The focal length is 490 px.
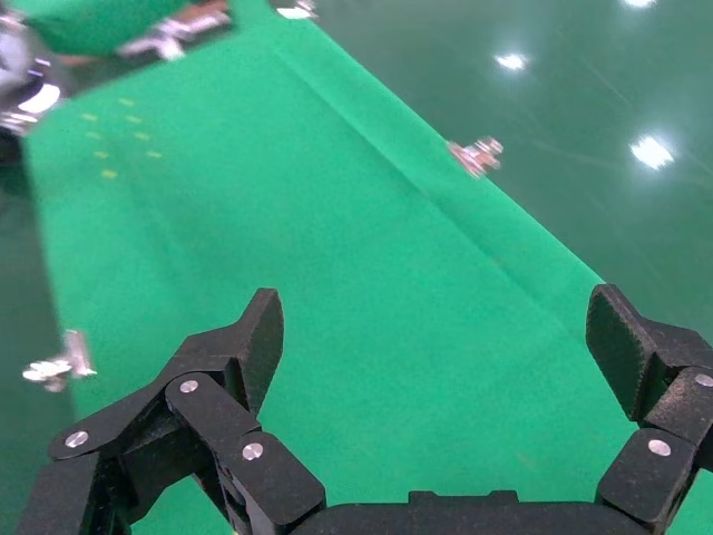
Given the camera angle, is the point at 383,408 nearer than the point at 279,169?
Yes

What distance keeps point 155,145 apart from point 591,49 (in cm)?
75.1

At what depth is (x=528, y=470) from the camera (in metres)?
0.457

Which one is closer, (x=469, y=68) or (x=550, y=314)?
(x=550, y=314)

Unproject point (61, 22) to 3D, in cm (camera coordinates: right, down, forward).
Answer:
(-71.0, -59.4, 125.4)

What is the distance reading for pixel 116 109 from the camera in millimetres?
970

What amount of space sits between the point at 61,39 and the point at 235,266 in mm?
977

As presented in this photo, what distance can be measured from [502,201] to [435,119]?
202 mm

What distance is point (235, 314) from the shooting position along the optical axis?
630mm

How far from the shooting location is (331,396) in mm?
549

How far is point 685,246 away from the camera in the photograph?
0.539 m

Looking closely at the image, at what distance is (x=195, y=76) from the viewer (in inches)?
38.96

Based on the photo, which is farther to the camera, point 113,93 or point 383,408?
point 113,93

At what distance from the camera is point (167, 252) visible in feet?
2.350

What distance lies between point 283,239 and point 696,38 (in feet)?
2.348

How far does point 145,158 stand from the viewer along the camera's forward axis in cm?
85.8

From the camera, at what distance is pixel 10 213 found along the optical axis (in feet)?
6.241

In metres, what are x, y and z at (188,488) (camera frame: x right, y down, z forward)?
(-0.177, 0.236, 0.532)

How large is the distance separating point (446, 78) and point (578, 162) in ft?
0.937

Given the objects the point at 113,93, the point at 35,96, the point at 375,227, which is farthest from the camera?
the point at 35,96

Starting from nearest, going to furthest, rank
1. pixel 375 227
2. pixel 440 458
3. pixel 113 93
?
pixel 440 458 < pixel 375 227 < pixel 113 93

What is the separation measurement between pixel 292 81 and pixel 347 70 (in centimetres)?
10.3

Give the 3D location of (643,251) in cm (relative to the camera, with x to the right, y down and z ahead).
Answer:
(34.4, -2.0, 55.0)
